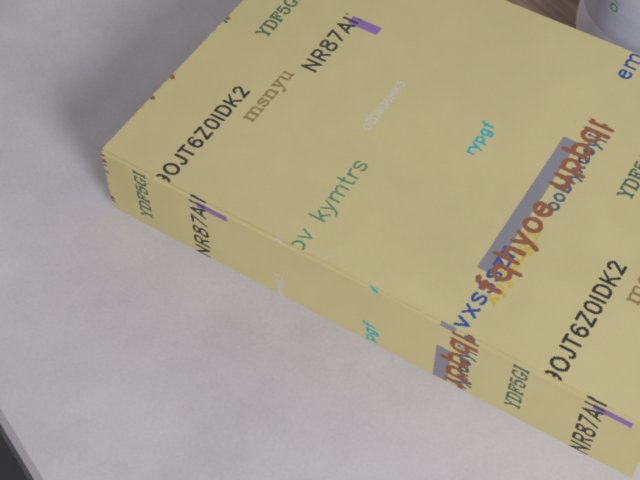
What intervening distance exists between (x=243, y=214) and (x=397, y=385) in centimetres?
6.5

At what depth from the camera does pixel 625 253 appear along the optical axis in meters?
0.338

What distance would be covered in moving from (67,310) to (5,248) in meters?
0.031

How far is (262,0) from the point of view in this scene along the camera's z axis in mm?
398

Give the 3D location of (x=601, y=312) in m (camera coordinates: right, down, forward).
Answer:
(0.075, 0.019, 0.327)

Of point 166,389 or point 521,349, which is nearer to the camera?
point 521,349

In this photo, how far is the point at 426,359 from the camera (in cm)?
34.3

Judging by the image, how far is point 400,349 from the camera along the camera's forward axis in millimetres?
347

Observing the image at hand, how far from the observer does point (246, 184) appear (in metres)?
0.353

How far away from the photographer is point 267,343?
35.4 cm

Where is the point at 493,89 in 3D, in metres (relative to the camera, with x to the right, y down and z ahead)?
(0.053, -0.046, 0.374)

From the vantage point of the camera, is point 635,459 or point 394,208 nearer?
point 635,459

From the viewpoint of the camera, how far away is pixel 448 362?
33.7 centimetres

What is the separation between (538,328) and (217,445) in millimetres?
93

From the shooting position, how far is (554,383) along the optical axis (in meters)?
0.315

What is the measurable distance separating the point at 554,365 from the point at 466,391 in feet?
0.113

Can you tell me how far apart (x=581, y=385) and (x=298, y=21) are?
0.500ft

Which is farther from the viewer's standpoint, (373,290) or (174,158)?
(174,158)

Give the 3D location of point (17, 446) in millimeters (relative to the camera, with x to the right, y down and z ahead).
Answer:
(-83, 57, 336)

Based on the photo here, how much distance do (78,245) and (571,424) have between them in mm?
157

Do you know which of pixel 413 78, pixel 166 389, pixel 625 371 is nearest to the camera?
pixel 625 371

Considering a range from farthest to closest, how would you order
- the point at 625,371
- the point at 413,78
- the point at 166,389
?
the point at 413,78, the point at 166,389, the point at 625,371

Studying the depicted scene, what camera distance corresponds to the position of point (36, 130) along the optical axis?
40.2 centimetres
